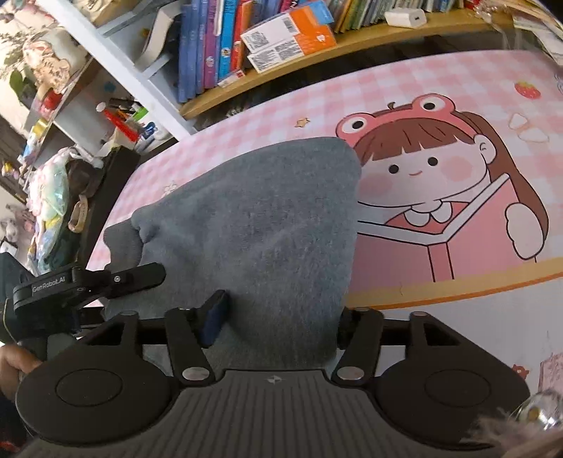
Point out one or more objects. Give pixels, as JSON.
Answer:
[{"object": "grey sweater", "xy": [267, 226]}]

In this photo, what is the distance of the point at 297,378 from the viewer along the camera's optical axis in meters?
0.057

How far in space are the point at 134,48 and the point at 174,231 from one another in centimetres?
49.4

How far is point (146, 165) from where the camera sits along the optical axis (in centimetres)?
55.3

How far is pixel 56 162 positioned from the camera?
1.659 feet

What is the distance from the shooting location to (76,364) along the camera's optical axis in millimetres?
47

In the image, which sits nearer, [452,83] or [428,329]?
[428,329]

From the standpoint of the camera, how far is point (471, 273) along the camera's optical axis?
0.132m

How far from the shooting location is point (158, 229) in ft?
0.695

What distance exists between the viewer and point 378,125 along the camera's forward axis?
24.1 centimetres

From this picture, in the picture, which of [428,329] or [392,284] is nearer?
[428,329]

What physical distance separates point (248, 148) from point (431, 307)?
0.954ft

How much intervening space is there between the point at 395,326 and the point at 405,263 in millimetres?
95

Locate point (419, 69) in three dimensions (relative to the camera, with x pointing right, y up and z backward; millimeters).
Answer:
(191, 216, -255)

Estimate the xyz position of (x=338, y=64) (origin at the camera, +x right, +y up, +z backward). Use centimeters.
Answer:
(12.9, 33.8, -42.9)

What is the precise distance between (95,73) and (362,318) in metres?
0.960

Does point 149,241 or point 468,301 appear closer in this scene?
point 468,301

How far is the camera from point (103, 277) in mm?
159
